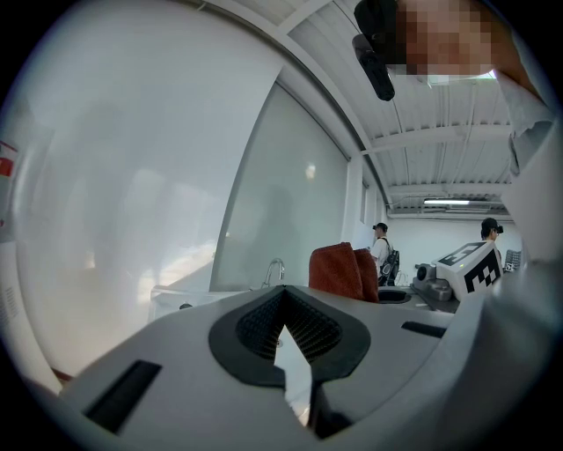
| real distance the person at (x=383, y=252) to the cloth at (x=344, y=271) (centimeters) | 227.1 |
| farther target (the spot at pixel (x=374, y=284), the person at (x=383, y=252)) | person at (x=383, y=252) |
| the cloth at (x=344, y=271) camera distance (centimeters) | 13.0 |
| far object the spot at pixel (x=198, y=216) vs the spot at pixel (x=356, y=133) | spot at pixel (x=356, y=133) |
| the spot at pixel (x=284, y=110) depth (from camera) (centimeters) | 102.7 |
| the spot at pixel (x=238, y=226) camera range (centimeters) | 78.5 |
| extra depth of the spot at pixel (x=241, y=180) over the spot at pixel (x=211, y=180) (centimeters) | 25.4 |
